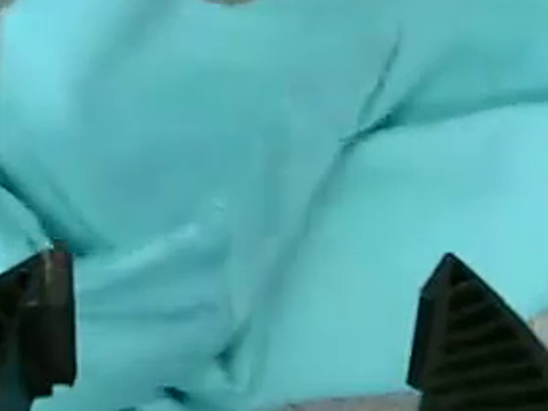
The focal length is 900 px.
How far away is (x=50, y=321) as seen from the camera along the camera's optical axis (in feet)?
0.381

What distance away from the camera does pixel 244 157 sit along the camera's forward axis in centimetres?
25.0

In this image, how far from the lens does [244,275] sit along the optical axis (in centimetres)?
25.0

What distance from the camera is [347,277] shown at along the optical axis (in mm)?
267

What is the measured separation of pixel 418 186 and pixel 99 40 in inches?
4.06

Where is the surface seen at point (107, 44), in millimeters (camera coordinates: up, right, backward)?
(42, -42, -229)

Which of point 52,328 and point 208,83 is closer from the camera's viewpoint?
point 52,328

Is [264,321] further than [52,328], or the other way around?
[264,321]

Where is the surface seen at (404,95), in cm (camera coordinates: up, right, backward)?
(3.2, 3.7, -27.1)

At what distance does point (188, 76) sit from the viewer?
24.2cm

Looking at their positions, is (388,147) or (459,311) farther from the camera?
(388,147)

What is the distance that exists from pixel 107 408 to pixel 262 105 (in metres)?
0.092

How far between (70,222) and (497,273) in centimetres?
12.5

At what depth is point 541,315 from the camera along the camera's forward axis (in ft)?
1.010

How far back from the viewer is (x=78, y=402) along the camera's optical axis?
0.768 ft

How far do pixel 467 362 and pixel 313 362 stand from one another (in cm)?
16.1

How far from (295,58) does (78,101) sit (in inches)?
2.52

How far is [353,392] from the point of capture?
27.5cm

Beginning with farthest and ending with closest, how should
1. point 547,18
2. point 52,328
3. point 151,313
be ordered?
point 547,18 → point 151,313 → point 52,328

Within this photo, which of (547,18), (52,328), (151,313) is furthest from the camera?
(547,18)

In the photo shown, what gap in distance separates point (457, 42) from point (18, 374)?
19.4 centimetres

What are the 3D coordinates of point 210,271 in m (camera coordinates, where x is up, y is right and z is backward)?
(-0.018, -0.017, -0.242)

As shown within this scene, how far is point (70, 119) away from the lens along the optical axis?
8.97 inches
